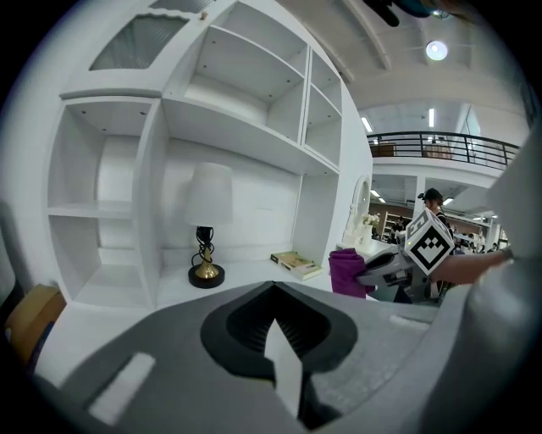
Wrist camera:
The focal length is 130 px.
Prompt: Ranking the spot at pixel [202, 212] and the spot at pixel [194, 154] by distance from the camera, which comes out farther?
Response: The spot at pixel [194, 154].

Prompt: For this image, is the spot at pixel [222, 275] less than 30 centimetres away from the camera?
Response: No.

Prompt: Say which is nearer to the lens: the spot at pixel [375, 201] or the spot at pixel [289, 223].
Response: The spot at pixel [289, 223].

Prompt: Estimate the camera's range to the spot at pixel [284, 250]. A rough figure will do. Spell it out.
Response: Seventy-six centimetres.

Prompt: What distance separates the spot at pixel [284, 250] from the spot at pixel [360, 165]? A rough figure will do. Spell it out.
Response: One hundred forty centimetres.

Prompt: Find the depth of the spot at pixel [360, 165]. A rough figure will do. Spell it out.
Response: One hundred thirty centimetres.

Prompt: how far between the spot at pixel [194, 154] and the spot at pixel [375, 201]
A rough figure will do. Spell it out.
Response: Six hundred forty-nine centimetres.

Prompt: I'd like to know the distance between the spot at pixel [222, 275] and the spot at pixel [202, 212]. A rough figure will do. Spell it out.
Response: Twenty-four centimetres.

